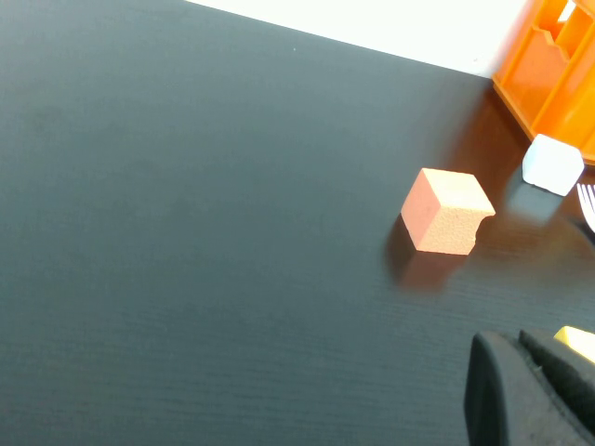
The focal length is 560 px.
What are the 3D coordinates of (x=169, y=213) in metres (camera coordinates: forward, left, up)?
(0.315, 0.070, 0.010)

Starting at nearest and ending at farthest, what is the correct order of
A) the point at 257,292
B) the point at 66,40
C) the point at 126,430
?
the point at 126,430 < the point at 257,292 < the point at 66,40

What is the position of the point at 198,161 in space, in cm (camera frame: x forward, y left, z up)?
(35.9, 6.1, 4.5)

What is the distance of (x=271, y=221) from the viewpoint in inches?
13.12

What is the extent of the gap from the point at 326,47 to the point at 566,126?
23.2cm

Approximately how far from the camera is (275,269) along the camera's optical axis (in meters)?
0.30

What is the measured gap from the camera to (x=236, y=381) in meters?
0.25

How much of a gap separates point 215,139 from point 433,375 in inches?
8.25

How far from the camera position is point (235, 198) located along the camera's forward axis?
0.34 meters

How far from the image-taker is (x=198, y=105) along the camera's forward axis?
1.347 ft

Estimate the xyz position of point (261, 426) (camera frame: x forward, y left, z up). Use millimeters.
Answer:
(233, 13, -81)

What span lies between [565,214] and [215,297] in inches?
11.74

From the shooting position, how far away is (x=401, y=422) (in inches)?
9.94

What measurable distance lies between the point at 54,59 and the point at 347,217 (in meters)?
0.24

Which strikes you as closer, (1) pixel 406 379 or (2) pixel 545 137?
(1) pixel 406 379

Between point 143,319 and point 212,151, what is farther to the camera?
point 212,151

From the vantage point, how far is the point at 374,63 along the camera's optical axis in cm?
55.9

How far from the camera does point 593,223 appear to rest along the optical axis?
0.43 meters

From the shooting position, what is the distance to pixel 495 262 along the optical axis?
0.36 metres

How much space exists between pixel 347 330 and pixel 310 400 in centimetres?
4.8

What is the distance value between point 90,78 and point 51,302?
20.7cm

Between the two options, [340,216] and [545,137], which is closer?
[340,216]

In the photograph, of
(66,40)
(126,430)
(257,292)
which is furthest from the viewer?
(66,40)
